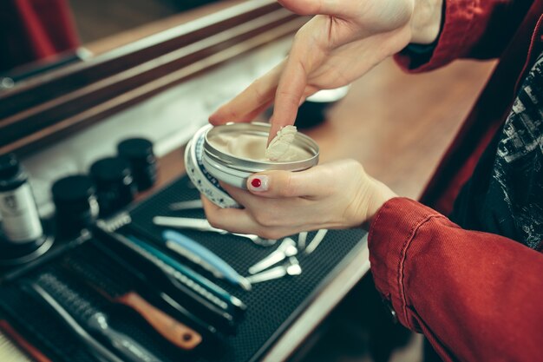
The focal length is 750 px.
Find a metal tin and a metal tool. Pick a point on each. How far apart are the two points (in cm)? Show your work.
Metal tin: at (235, 166), depth ≈ 53.8 cm
Metal tool: at (206, 227), depth ≈ 74.7 cm
Offset across the image ≈ 6.9 cm
Depth offset = 74.7 − 53.8 = 20.9 cm
Total distance = √(offset across the image² + depth offset²) = √(6.9² + 20.9²) = 22.0 cm
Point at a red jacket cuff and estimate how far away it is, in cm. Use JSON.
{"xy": [395, 247], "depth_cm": 56.4}
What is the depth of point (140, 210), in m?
0.771
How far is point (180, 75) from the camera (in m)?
0.954
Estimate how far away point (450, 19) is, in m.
0.679
